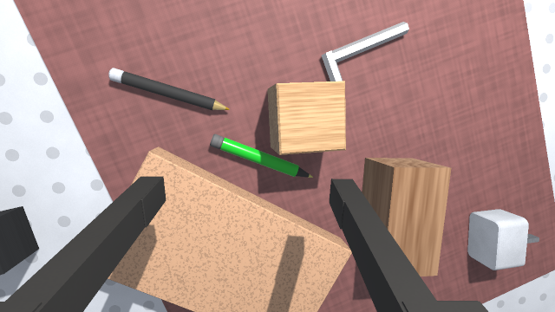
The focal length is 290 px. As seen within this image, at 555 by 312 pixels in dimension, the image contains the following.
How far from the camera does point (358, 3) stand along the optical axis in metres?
0.227

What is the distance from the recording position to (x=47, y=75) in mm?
201

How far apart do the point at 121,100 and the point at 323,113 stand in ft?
0.480

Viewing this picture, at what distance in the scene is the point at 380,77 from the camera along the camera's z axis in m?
0.239

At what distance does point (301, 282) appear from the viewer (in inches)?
8.85

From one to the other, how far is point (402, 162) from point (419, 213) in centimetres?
4.1

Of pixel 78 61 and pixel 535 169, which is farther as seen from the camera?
pixel 535 169

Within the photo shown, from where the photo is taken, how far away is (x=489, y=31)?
0.815ft

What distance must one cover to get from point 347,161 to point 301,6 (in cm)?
13.0

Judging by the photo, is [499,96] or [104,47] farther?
[499,96]

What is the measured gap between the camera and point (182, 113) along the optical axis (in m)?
0.218

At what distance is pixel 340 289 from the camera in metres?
0.263

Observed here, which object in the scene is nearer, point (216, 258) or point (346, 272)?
point (216, 258)

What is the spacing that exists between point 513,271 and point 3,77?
47.4cm

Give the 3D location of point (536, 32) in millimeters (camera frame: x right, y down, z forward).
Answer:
(233, -111, 257)

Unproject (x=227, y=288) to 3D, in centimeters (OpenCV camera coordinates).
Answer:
(-3.8, 10.0, 21.5)

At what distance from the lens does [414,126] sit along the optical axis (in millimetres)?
250
